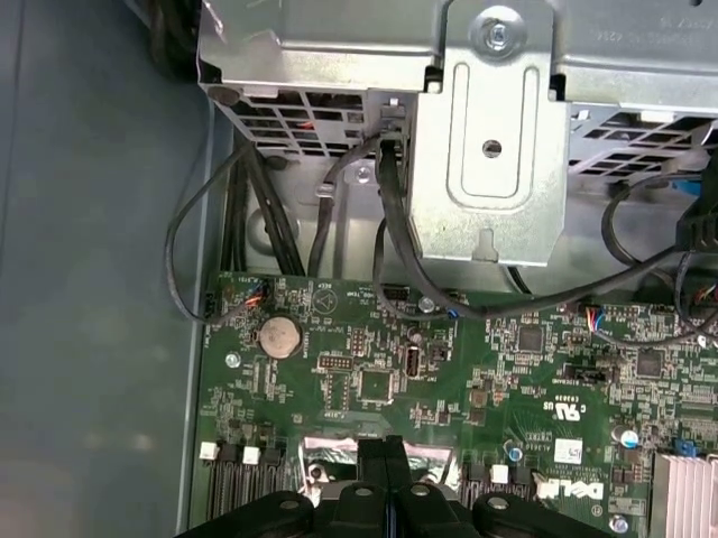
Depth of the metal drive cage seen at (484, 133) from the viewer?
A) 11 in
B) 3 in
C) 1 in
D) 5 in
D)

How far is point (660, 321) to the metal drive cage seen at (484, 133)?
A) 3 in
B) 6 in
B)

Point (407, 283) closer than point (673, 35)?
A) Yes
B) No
B)

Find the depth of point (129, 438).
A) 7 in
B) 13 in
A)

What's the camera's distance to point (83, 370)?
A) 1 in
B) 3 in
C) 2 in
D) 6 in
D)

